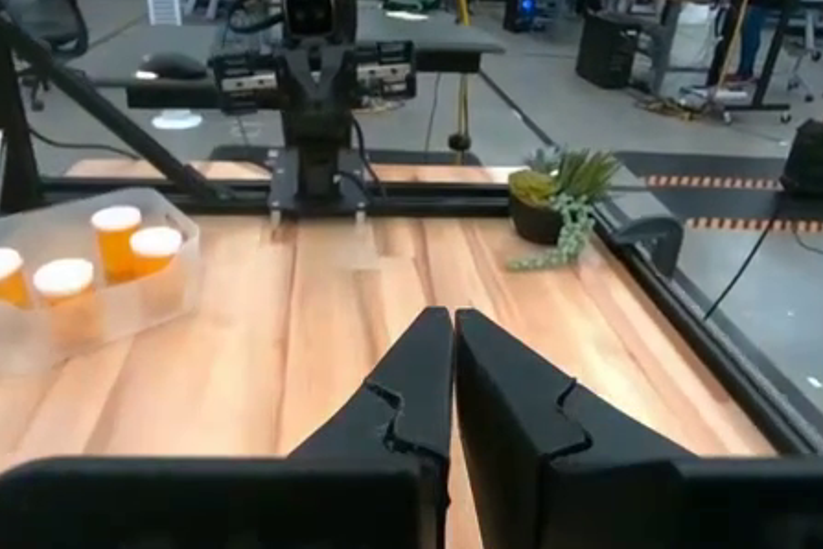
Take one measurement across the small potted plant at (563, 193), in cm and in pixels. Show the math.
Actual size ~ 14.5 cm
Opposite edges: (563, 151), (563, 264)
Size in pixels = 264 - 151 = 113 px
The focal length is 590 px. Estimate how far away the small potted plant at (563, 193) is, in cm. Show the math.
Depth = focal length * actual size / size in pixels = 590 * 14.5 / 113 = 75.7 cm
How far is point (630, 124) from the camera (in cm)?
424.1
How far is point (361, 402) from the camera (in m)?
0.068
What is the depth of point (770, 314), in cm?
219.4
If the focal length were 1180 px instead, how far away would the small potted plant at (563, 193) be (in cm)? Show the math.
Depth = focal length * actual size / size in pixels = 1180 * 14.5 / 113 = 151.4 cm
